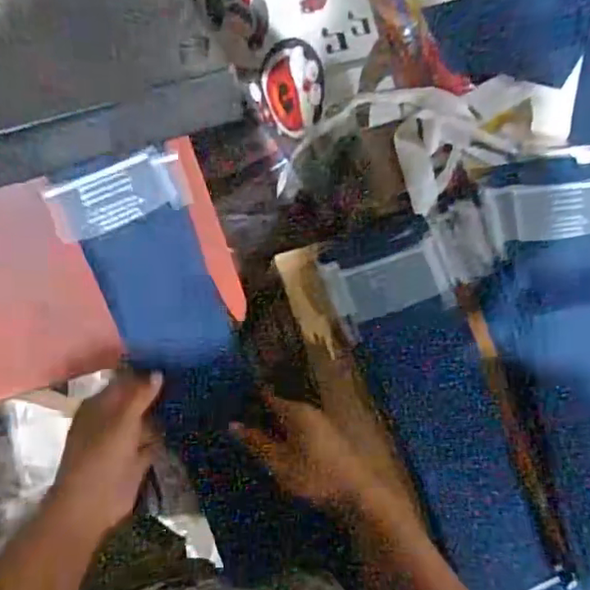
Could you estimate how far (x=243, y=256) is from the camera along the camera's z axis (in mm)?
1213

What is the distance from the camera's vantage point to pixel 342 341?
2.282ft

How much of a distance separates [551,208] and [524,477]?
0.309m

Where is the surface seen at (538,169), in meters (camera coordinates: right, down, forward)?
(0.288, -0.145, 0.726)

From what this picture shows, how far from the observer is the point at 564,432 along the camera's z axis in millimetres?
685

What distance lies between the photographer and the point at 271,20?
2.682 feet

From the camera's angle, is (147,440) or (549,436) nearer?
(147,440)

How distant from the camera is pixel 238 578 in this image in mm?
483

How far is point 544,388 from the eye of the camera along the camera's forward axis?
0.697 m

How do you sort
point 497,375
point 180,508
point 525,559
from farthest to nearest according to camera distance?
point 497,375, point 525,559, point 180,508

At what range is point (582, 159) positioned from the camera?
0.768 meters

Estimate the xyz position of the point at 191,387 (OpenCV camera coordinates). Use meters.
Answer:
(-0.098, 0.090, 0.551)

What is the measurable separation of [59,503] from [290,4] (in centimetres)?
66.1

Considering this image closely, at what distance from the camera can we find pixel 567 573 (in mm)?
639

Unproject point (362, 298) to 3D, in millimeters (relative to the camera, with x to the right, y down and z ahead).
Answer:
(78, 7, 701)

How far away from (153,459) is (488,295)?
17.18 inches

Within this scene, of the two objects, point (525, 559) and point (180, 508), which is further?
point (525, 559)

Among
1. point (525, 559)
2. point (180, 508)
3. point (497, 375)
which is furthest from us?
point (497, 375)

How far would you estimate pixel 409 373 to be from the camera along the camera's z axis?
717mm

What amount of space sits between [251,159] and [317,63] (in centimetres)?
41.2

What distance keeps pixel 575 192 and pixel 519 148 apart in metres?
0.097

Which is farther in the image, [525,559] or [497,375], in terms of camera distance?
[497,375]

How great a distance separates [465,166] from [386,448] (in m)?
0.353
